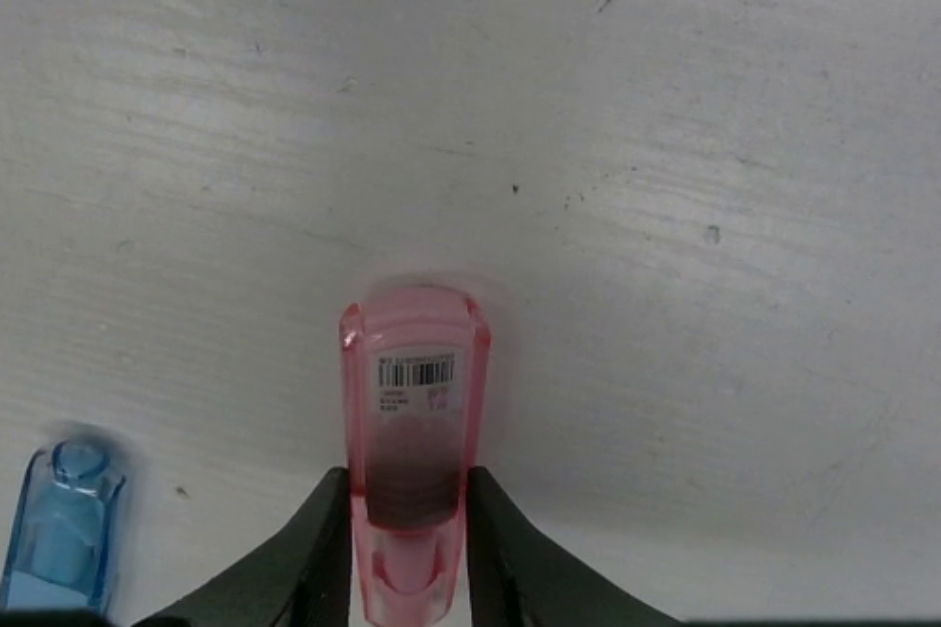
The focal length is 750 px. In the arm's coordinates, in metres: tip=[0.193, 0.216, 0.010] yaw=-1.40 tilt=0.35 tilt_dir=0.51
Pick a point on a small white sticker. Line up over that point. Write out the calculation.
Small white sticker: pixel (415, 376)
Spot straight below the gripper: (411, 464)
Error right in the picture: about 0.001 m
Error up in the picture: about 0.026 m
Picture right, in the arm's axes = (cos(yaw), sin(yaw)) = (cos(-1.40), sin(-1.40)) = (0.170, -0.985)
Picture up, in the arm's axes = (-sin(yaw), cos(yaw)) = (0.985, 0.170)
Move = error right * picture right + error up * picture up = 0.001 * (0.170, -0.985) + 0.026 * (0.985, 0.170) = (0.026, 0.003) m
Goal = tip + move = (0.193, 0.216) + (0.026, 0.003) = (0.219, 0.219) m
Distance to move = sqrt(0.026^2 + 0.003^2) = 0.026 m
Already lined up (within 0.02 m)? 0.026 >= 0.02, so no
